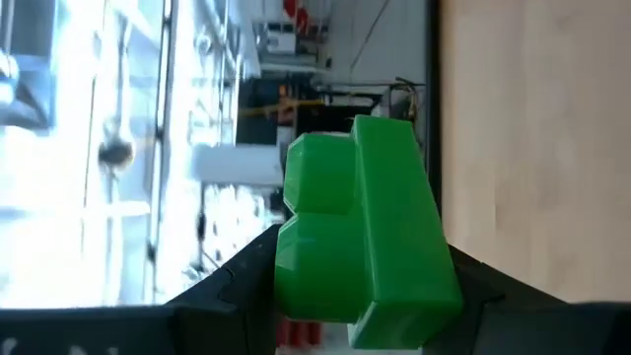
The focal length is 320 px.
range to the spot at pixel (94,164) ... 103.7 in
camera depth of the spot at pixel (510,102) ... 12.2 in
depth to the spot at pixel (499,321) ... 2.1 in
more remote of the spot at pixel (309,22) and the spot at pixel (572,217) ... the spot at pixel (309,22)
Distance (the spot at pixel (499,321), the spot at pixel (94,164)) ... 126.2 in
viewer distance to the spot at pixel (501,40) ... 12.7 in
